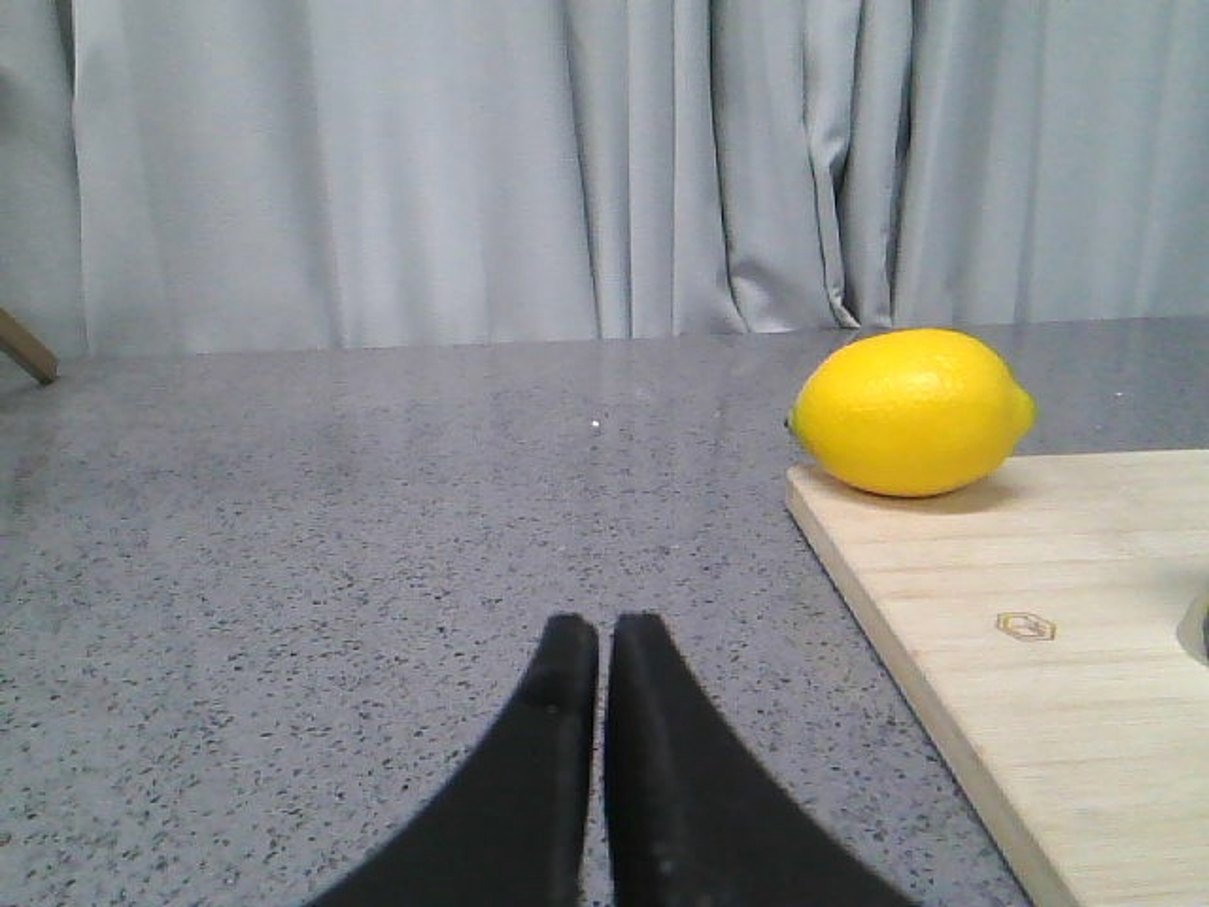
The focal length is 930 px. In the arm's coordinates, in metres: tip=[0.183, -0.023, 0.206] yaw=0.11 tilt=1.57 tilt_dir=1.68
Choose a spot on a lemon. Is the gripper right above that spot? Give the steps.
Lemon: at (909, 414)
Going straight down, the gripper lands: below the image
Offset right in the image ~ 0.116 m
Offset up in the image ~ 0.225 m
Image right, in the arm's axes = (cos(yaw), sin(yaw)) = (cos(0.11), sin(0.11)) = (0.994, 0.110)
Image up, in the arm's axes = (-sin(yaw), cos(yaw)) = (-0.110, 0.994)
Move = offset right * image right + offset up * image up = 0.116 * (0.994, 0.110) + 0.225 * (-0.110, 0.994) = (0.091, 0.236) m
New position = tip + move = (0.183, -0.023) + (0.091, 0.236) = (0.274, 0.213) m
Length of the move = sqrt(0.091**2 + 0.236**2) = 0.253 m
Lined up (within 0.02 m)? 0.253 >= 0.02, so no
